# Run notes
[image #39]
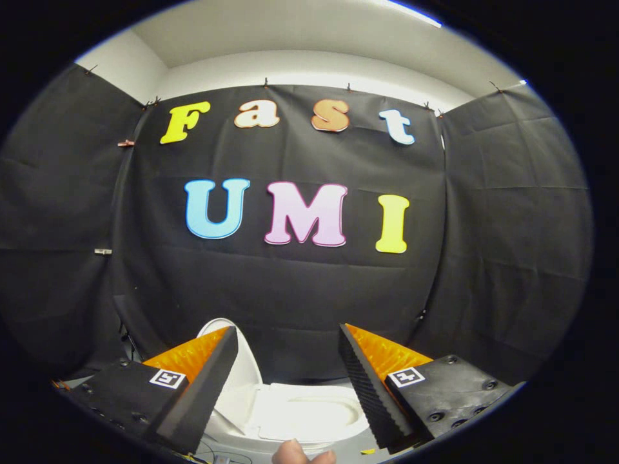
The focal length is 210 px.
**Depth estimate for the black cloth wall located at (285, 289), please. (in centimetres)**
89.4 cm

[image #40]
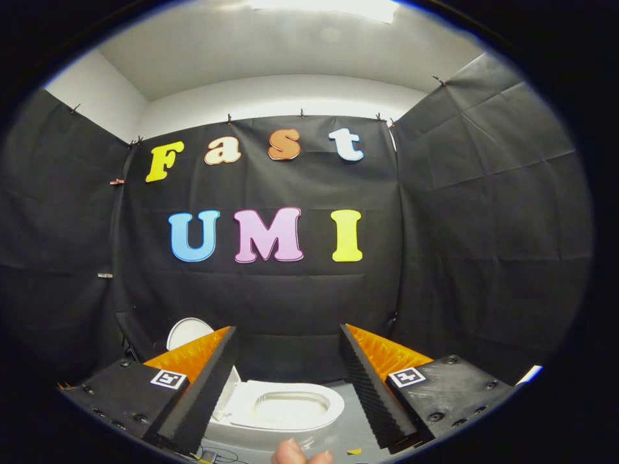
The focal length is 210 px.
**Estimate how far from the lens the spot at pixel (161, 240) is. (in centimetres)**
100.5 cm

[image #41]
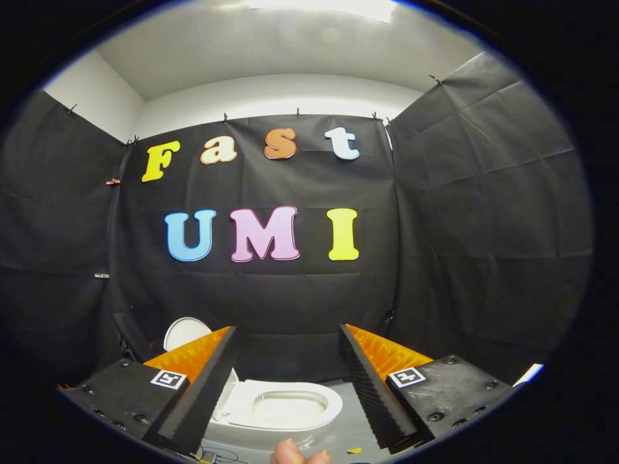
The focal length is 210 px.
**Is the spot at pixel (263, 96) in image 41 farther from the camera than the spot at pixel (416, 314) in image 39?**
Yes

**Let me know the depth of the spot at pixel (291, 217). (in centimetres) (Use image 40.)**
109.6 cm

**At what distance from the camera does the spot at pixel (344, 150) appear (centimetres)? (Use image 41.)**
118.3 cm

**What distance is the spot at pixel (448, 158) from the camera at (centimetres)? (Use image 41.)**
82.1 cm

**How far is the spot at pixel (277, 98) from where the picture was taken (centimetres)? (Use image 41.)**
126.7 cm

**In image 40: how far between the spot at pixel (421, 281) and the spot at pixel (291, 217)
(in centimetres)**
79.5 cm

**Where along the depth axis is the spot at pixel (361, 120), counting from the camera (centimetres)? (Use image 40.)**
123.8 cm

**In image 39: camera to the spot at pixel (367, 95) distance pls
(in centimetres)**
97.7 cm

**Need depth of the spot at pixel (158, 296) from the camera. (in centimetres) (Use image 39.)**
84.0 cm

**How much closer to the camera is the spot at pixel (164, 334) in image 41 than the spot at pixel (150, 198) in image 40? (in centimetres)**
14.4 cm

